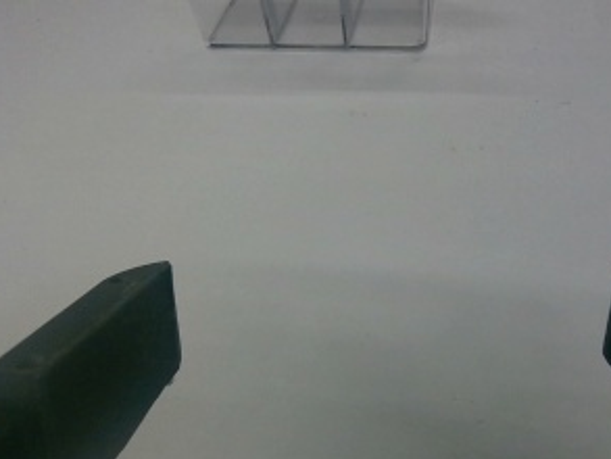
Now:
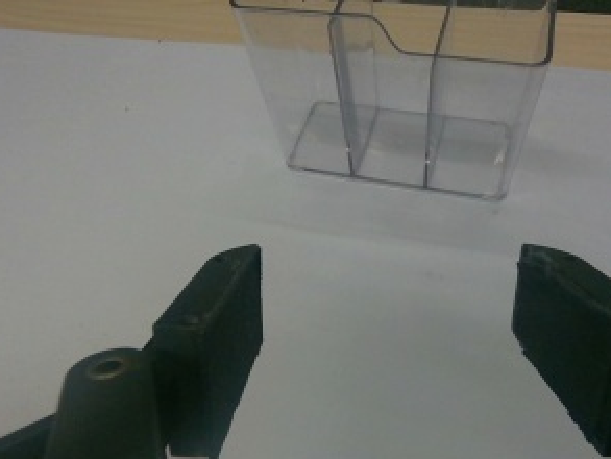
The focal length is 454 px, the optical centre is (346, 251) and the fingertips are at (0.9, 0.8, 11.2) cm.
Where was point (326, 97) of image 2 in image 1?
out of view
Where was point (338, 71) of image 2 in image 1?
out of view
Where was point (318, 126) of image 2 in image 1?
out of view
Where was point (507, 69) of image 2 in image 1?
out of view
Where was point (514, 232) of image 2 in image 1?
[437, 74]
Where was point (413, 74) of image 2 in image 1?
out of view
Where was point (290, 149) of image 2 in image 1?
[211, 30]
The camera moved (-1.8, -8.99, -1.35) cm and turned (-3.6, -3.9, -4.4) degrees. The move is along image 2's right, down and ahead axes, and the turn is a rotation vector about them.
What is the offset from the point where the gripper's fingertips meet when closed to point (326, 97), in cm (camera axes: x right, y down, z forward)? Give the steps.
Match in image 1: out of view, so can't triangulate
Estimated depth: about 20.8 cm
Right of the camera = (x - centre x) * depth / focal length = (326 - 346) * 20.8 / 454 = -0.9 cm
Down from the camera = (y - centre y) * depth / focal length = (97 - 251) * 20.8 / 454 = -7.1 cm
Offset = (right, down, depth) - fingertips = (-0.9, -7.1, 20.8) - (0.9, 0.8, 11.2) = (-1.8, -7.9, 9.6) cm
If I closed now, would that point be between the fingertips? no
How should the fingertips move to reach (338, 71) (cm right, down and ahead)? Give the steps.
Match in image 1: out of view, so can't triangulate
Estimated depth: about 19.3 cm
Right of the camera = (x - centre x) * depth / focal length = (338 - 346) * 19.3 / 454 = -0.3 cm
Down from the camera = (y - centre y) * depth / focal length = (71 - 251) * 19.3 / 454 = -7.7 cm
Offset = (right, down, depth) - fingertips = (-0.3, -7.7, 19.3) - (0.9, 0.8, 11.2) = (-1.2, -8.5, 8.1) cm
If I closed now, would that point be between the fingertips? no
